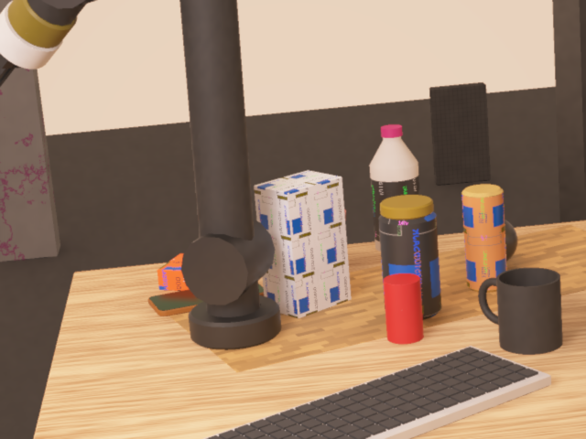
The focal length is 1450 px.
(1) What distance separates the mug seen at (526, 310) from the camera?
Solution: About 5.4 ft.
(2) Along the camera's optical axis, how much farther is the jar seen at (412, 245) than the keyboard seen at (403, 401)?
Solution: About 0.8 ft.
(3) How far is the cylinder seen at (403, 308) from me, looking through this camera?
Solution: About 5.6 ft.
(4) How much farther from the camera is pixel (103, 353) than pixel (423, 412)?
Solution: About 1.0 ft.
(5) I'm trying to tell which is farther from the camera, pixel (387, 430) or pixel (405, 313).
Solution: Pixel (405, 313).
(6) Am I right that pixel (537, 337) is closer to the camera than pixel (19, 254), or not? Yes or no?
Solution: Yes.
